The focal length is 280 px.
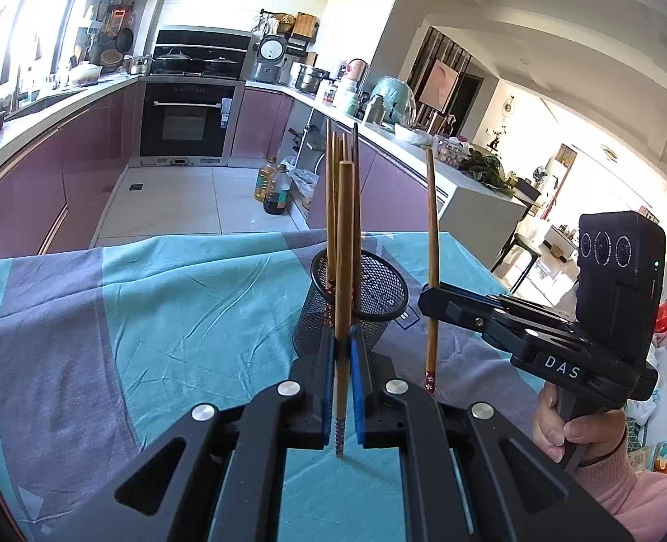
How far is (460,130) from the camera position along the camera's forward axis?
3649mm

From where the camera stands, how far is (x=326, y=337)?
0.361ft

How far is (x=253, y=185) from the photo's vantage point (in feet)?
6.836

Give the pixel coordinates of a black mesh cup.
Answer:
(312,323)

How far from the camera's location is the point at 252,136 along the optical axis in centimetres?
212.2

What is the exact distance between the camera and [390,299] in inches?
9.95

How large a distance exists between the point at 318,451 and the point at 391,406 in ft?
0.541

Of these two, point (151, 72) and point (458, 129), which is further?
point (458, 129)

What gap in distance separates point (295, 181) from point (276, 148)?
74.2 cm

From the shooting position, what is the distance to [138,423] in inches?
6.12

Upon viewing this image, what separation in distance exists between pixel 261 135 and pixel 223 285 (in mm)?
2259

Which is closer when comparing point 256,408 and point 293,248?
point 256,408

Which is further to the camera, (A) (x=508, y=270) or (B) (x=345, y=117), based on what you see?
(A) (x=508, y=270)

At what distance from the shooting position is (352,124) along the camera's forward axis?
45.04 inches

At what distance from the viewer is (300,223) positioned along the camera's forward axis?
1.789 metres

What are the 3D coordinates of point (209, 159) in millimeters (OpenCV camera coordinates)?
(-1059, -941, 2072)

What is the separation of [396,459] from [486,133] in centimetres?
494.9

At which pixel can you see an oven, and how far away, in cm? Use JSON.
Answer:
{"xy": [186, 124], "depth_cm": 177.2}

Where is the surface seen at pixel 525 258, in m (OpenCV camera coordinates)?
(2.621, -0.149, 3.161)
